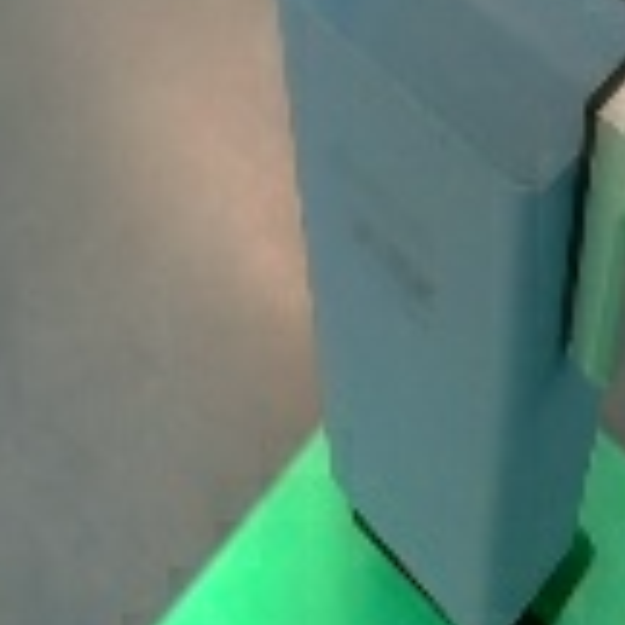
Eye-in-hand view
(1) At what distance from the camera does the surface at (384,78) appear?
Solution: 4.8 inches
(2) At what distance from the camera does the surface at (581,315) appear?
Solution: 5.1 inches
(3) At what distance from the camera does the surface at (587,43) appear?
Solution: 4.7 inches
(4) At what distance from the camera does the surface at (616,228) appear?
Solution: 4.6 inches
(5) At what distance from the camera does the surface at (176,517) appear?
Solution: 11.2 inches
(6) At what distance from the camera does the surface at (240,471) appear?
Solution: 11.5 inches
